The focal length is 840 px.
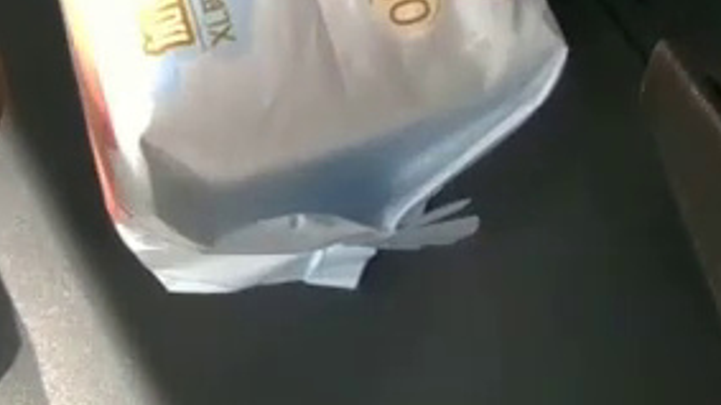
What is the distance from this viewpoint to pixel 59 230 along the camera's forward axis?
20.4cm

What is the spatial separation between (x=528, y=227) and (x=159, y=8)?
136mm

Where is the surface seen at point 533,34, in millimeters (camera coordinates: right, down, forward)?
(24, -24, 122)

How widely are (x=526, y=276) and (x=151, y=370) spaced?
9.7 cm

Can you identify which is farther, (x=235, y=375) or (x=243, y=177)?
(x=235, y=375)

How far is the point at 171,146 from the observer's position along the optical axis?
0.115m

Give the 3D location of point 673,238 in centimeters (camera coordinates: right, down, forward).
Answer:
(8.1, 0.9, 23.4)

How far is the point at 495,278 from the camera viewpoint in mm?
222

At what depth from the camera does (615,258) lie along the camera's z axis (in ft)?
0.754

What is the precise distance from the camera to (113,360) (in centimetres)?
20.1

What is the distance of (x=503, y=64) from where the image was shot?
121 millimetres

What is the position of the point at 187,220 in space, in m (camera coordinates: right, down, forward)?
(-0.025, 0.003, 0.121)

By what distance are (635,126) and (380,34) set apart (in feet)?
0.459

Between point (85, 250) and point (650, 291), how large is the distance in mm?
145

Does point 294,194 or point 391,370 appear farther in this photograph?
point 391,370

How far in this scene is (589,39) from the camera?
0.788 ft

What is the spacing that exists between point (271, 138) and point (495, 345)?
0.395 feet

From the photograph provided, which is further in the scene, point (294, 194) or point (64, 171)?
point (64, 171)

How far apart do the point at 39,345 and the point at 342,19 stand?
0.414ft

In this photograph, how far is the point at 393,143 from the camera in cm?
12.0

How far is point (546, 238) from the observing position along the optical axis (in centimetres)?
22.7
